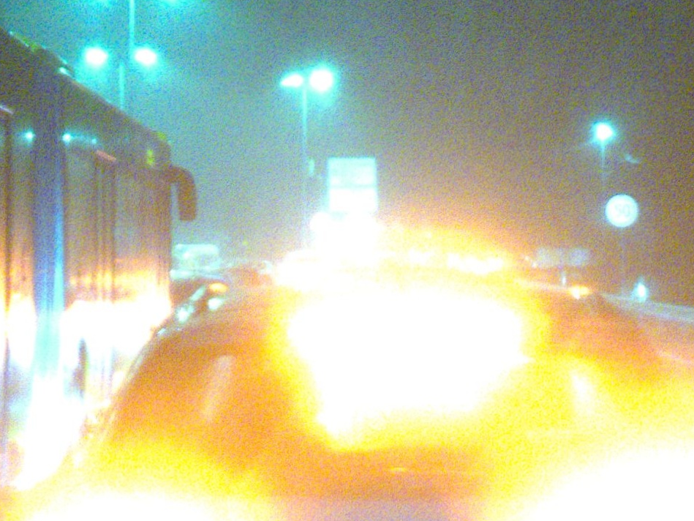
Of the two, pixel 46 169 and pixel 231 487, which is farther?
pixel 46 169

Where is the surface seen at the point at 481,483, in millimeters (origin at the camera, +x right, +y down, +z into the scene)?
(276, 453, 5113)

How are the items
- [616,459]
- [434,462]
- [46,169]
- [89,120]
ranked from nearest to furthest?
[434,462], [616,459], [46,169], [89,120]

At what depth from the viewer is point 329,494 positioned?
17.0ft

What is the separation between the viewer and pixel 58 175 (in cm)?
1536

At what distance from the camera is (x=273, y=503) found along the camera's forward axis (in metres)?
5.21

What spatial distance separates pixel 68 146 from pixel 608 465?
10852mm

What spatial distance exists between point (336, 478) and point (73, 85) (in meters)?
11.2

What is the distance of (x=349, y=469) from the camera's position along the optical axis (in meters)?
5.08

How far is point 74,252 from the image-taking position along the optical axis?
1594cm

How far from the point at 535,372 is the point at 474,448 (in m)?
0.22

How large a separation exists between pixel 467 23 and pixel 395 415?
82 cm

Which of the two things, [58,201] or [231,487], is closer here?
[231,487]

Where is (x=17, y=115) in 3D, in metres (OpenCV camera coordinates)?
(-1.76, -0.77, 13.50)

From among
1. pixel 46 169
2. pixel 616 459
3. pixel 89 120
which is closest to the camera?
pixel 616 459

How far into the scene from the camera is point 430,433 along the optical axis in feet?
17.1

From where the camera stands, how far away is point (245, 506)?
5.26m

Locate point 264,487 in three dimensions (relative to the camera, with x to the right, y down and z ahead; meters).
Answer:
(-0.17, 0.47, 5.19)

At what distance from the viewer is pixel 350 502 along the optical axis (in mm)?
5098

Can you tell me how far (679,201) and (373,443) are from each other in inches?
2239

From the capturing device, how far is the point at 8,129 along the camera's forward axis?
13381 mm

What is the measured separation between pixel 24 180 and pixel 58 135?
166 centimetres
